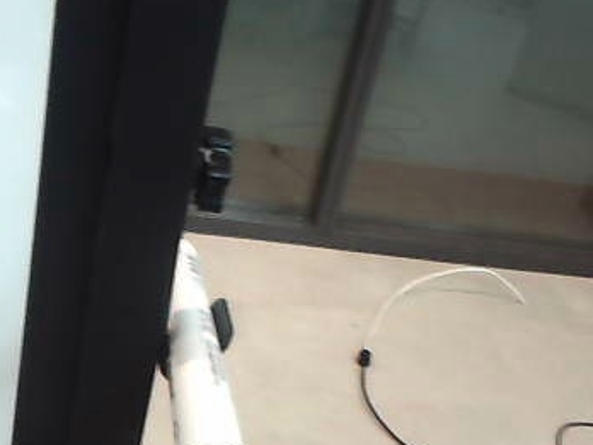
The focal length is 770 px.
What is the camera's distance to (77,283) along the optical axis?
0.196 metres

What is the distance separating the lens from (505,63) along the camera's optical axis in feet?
6.491

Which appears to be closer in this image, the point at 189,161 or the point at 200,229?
the point at 189,161

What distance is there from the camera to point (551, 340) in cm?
197.9

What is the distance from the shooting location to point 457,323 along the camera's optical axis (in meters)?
1.948

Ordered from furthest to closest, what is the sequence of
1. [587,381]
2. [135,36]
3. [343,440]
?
[587,381] → [343,440] → [135,36]

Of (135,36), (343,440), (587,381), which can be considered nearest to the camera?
(135,36)

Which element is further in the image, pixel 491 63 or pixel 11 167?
pixel 491 63

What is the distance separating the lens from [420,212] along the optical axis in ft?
7.054

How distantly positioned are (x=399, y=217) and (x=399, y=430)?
75.3cm

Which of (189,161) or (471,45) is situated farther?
(471,45)

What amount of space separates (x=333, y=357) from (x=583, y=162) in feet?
3.097

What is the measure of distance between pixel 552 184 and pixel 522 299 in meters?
0.320

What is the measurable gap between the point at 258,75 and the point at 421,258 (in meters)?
0.709

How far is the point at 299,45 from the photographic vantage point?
6.152 ft

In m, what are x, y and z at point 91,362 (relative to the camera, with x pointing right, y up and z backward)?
(-0.055, -0.037, -0.203)

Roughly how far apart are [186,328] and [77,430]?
4.3 centimetres

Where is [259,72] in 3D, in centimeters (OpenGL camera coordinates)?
(-9.0, 36.6, -189.0)

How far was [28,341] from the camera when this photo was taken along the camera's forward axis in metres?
0.208

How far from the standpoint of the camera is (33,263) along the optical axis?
19.8 cm

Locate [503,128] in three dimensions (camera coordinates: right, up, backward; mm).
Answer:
(531, 242, -2068)

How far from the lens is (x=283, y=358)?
64.66 inches

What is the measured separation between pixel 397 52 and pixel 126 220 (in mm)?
1800
